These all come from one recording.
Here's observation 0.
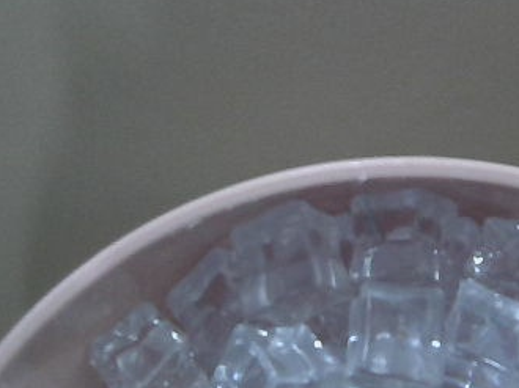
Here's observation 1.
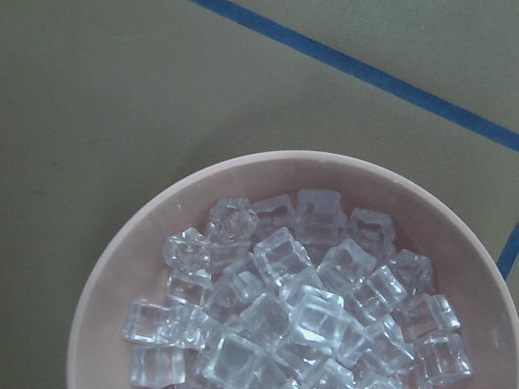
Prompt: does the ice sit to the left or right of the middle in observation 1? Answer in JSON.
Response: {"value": "right"}

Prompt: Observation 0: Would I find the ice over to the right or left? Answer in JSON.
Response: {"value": "right"}

